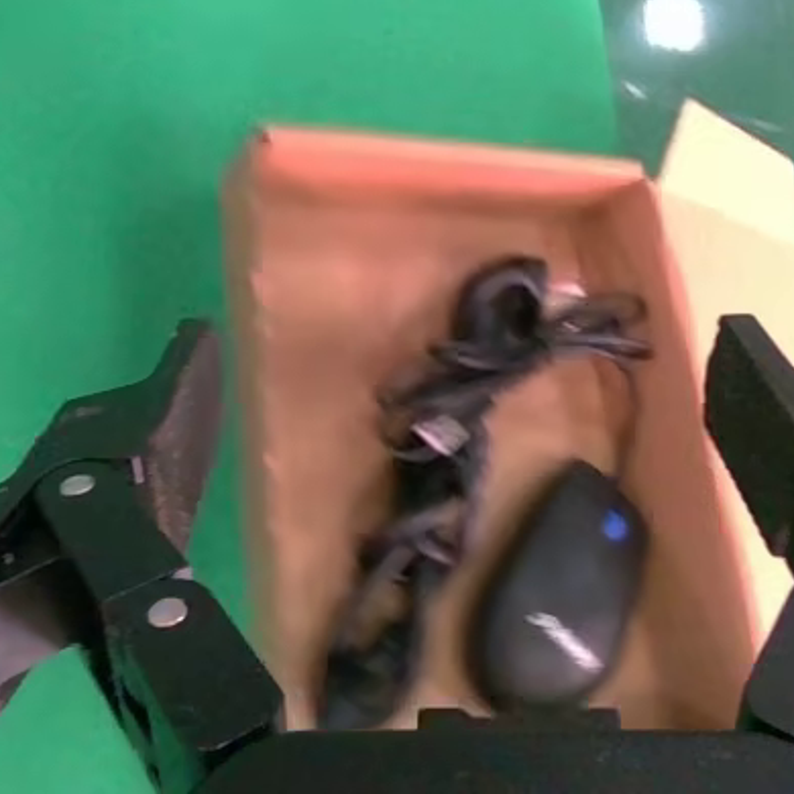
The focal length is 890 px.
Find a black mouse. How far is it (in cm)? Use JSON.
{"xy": [560, 593], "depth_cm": 32.6}
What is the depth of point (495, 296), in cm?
35.1
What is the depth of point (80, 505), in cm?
10.2
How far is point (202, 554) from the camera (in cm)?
29.8
